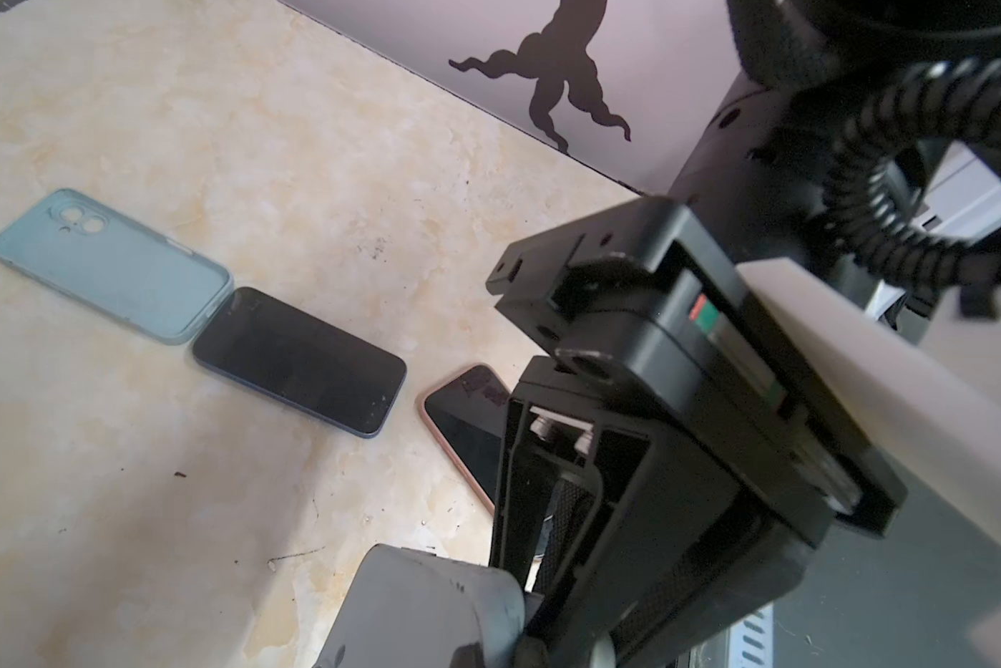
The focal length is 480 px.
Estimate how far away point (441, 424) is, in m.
0.379
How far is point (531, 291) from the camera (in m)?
0.105
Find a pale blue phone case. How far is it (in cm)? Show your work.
Position in the image: (84, 249)
Edge pixels: (21, 217), (211, 313)
Size in the image = sqrt((211 - 21)**2 + (313 - 217)**2) = 213 px
Real size ~ 15.8 cm
Distance from the camera = focal length * real size / size in the image = 480 * 15.8 / 213 = 35.6 cm
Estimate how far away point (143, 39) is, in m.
0.485
